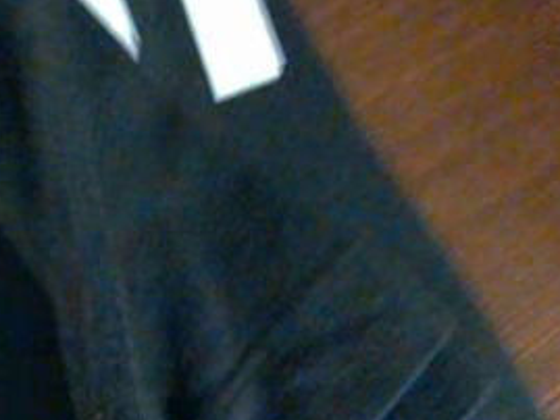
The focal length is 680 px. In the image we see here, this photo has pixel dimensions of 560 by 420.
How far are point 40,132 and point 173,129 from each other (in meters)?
0.032

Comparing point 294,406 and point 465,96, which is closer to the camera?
point 294,406

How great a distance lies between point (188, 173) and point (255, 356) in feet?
0.149

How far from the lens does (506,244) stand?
0.180 m

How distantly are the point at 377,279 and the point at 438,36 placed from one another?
6.7cm

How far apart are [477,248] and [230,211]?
0.200 ft

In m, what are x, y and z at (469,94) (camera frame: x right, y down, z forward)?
(0.046, -0.029, 0.189)

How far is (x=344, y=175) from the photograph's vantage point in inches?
6.68

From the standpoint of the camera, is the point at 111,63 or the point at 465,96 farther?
the point at 465,96

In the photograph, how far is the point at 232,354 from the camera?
0.151 meters

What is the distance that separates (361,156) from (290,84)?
0.97 inches

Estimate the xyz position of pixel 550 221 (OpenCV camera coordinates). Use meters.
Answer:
(0.065, 0.004, 0.186)

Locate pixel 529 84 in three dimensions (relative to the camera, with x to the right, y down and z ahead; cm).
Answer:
(6.2, -3.2, 19.6)

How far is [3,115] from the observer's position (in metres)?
0.152

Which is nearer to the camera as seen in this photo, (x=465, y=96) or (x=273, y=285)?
(x=273, y=285)

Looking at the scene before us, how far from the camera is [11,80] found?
153 millimetres

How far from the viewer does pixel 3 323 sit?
143 mm

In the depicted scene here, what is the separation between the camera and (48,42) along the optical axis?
15.6 cm

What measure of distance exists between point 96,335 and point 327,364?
0.053 m

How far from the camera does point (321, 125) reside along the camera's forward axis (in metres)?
0.171

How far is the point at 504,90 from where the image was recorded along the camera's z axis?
19.2 cm
